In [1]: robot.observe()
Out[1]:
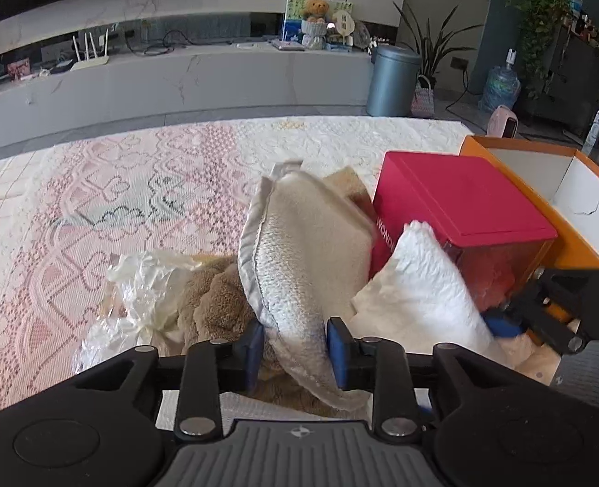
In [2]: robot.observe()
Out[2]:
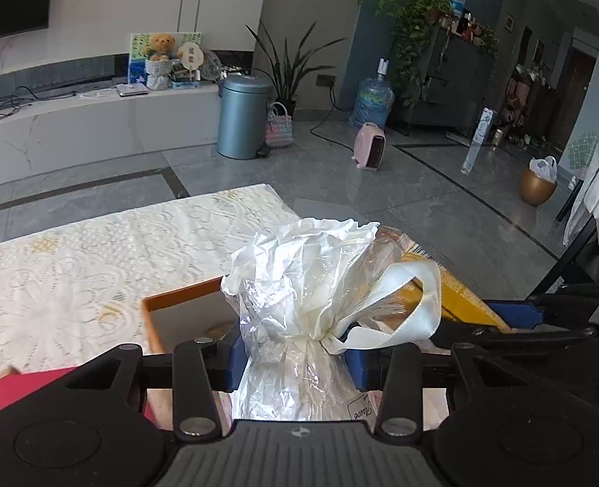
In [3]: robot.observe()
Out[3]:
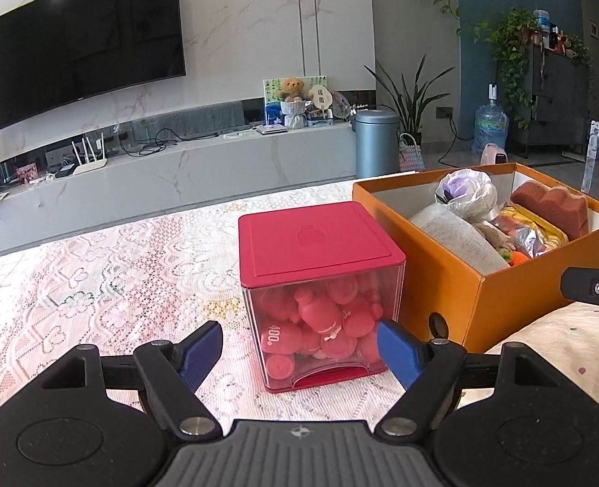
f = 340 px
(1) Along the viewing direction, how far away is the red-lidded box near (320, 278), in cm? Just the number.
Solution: 22.3
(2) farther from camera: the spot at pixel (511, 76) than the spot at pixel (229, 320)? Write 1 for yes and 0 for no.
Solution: 1
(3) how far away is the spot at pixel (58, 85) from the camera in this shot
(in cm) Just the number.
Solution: 136.4
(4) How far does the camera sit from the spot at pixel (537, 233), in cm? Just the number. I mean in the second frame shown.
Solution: 170.7
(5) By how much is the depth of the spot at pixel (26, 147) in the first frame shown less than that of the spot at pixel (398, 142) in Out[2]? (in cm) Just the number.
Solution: 107.9
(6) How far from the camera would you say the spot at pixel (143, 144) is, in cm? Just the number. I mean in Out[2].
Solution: 150.6
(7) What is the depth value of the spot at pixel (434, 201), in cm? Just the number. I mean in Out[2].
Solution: 169.3
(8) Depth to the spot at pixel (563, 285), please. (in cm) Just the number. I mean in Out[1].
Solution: 16.6
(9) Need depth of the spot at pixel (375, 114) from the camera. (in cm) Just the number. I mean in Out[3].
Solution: 167.0
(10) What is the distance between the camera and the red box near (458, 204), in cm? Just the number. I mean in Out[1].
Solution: 22.4
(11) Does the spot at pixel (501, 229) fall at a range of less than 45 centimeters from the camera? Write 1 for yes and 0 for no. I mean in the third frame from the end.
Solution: 1
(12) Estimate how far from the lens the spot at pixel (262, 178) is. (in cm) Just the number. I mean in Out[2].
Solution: 154.1
